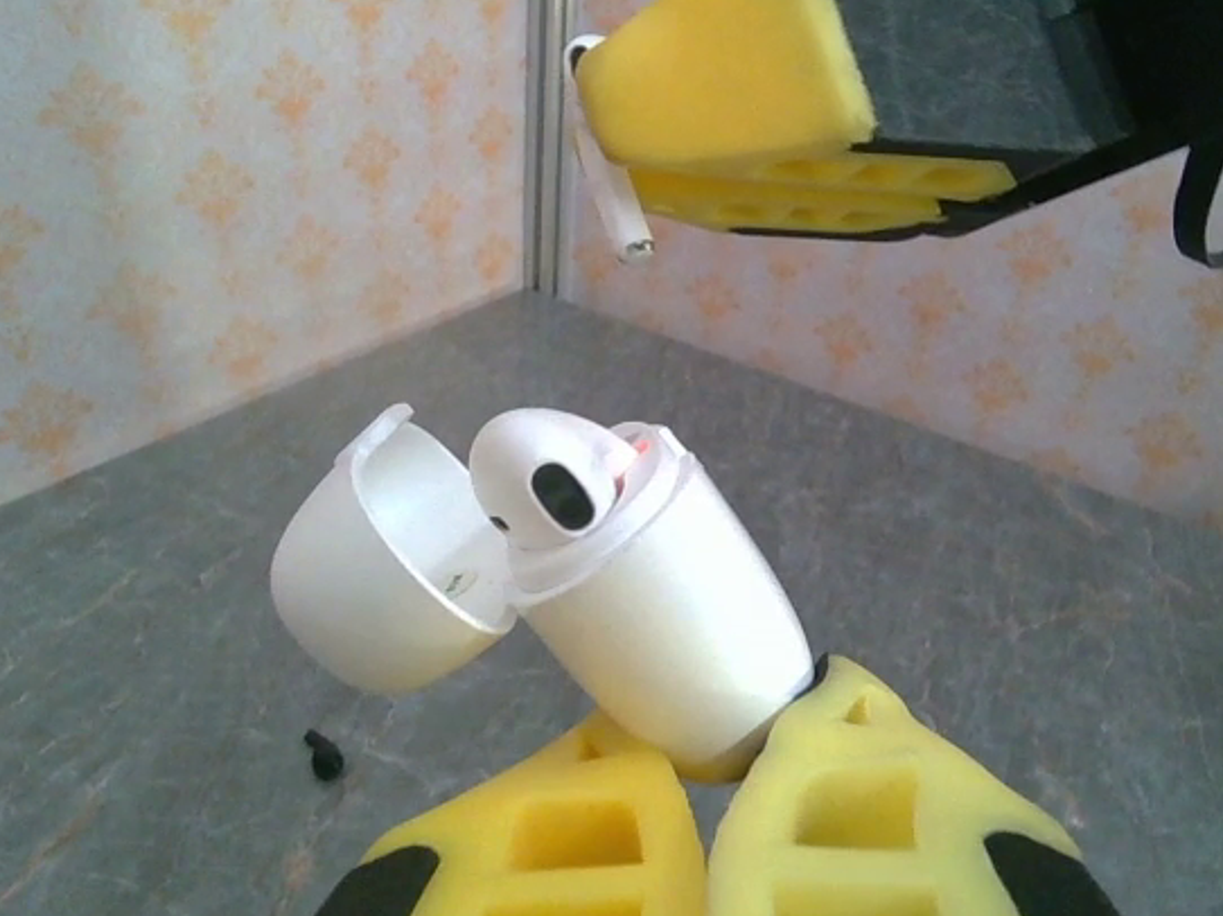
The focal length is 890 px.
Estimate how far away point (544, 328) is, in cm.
85.9
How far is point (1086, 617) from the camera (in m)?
0.570
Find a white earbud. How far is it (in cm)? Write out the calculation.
Position in the image: (544, 465)
Endpoints: (475, 445), (608, 511)
Span in pixels = sqrt((608 - 475)^2 + (511 - 445)^2) = 148 px
Physical span: about 1.3 cm
Distance from the camera = focal length * physical span / span in pixels = 890 * 1.3 / 148 = 7.8 cm
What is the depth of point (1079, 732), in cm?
48.4
